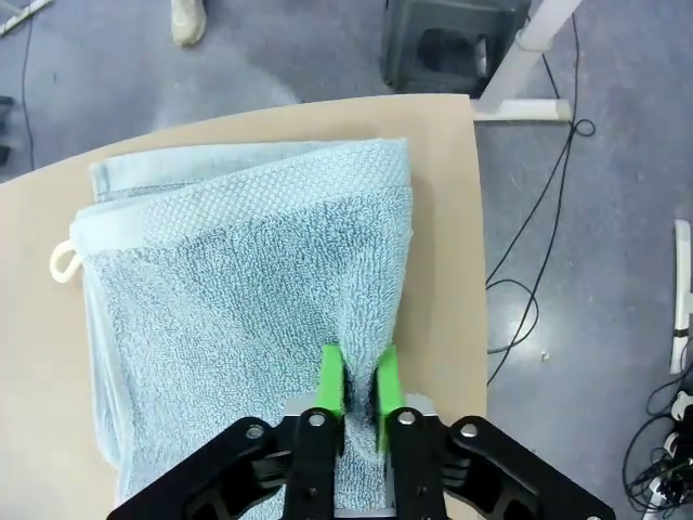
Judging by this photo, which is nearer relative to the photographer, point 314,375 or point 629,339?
point 314,375

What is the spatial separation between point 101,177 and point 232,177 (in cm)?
10.6

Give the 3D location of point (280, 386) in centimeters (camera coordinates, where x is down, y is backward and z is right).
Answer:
(4.7, -15.2, -2.7)

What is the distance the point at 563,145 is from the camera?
0.963 metres

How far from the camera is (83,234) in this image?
15.2cm

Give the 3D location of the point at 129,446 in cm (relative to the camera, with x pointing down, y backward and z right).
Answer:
(9.1, -16.5, -11.2)

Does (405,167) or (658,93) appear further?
(658,93)

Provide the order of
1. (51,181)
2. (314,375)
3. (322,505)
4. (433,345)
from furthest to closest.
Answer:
(51,181)
(433,345)
(314,375)
(322,505)

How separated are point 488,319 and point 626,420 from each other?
654mm

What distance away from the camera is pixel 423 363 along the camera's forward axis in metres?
0.173

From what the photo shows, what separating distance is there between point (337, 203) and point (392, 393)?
6.3 cm

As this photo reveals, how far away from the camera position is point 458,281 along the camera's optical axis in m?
0.168

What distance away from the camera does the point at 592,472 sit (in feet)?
3.401

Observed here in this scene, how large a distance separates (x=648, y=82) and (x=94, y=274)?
4.739ft

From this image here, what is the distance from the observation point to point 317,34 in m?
1.006

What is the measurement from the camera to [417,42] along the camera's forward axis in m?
0.756

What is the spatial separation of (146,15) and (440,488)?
5.176 ft

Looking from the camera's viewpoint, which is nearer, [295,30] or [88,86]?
[295,30]

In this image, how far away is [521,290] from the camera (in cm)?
102.1

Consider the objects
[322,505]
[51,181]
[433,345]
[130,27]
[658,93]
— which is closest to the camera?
[322,505]

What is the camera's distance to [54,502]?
0.730ft

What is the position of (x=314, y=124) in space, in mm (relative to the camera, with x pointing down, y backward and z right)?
(-66, -171, -15)

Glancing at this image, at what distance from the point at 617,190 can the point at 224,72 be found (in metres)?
1.229
